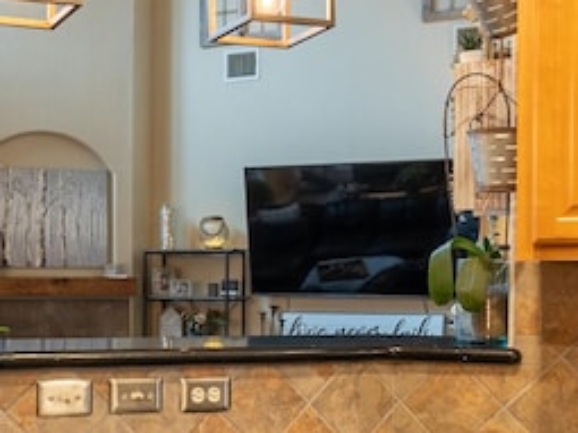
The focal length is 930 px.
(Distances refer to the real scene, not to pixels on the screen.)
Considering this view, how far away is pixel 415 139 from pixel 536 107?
477cm

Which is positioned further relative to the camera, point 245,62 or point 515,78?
point 245,62

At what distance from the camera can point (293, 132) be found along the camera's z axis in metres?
6.88

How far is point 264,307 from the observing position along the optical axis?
684cm

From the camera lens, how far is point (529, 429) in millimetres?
2090

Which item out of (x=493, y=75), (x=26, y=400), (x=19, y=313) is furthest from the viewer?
(x=19, y=313)

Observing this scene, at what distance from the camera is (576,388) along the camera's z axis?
6.83ft

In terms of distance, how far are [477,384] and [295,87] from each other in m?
4.97

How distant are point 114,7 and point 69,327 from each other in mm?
2359

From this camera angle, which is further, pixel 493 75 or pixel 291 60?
pixel 291 60

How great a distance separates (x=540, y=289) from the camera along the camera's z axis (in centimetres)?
211

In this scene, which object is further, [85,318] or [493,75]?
[85,318]

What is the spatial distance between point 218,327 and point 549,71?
5.17m

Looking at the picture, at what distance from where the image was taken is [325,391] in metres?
2.08

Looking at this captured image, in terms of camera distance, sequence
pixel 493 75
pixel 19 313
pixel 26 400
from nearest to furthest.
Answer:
pixel 26 400
pixel 493 75
pixel 19 313

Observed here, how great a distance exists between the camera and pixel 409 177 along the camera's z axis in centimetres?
645

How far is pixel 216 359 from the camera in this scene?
6.47ft

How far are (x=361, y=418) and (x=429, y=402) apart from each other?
15cm

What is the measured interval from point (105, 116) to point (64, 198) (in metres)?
0.66

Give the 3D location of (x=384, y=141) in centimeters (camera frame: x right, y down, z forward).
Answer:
(64, -51, 669)

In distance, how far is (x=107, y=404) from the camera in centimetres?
190

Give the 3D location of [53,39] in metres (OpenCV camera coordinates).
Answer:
(-1.72, -1.29, 6.72)

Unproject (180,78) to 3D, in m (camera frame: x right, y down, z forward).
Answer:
(-0.84, -1.05, 7.17)
